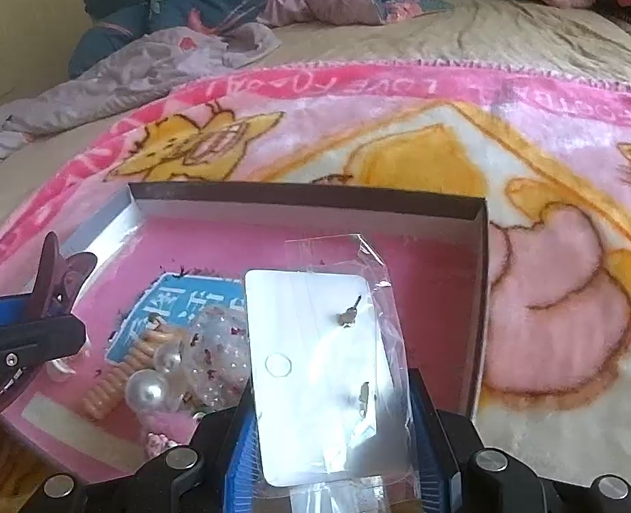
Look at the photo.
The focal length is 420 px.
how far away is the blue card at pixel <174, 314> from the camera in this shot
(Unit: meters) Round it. 0.26 m, roughly.
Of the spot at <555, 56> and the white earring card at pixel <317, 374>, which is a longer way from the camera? I'd go with the spot at <555, 56>.
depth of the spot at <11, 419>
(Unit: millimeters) The depth is 212 mm.
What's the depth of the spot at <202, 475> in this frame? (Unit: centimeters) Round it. Around 7 cm.
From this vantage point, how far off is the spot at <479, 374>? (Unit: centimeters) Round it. Maybe 16 cm.
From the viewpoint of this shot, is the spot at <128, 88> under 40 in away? yes
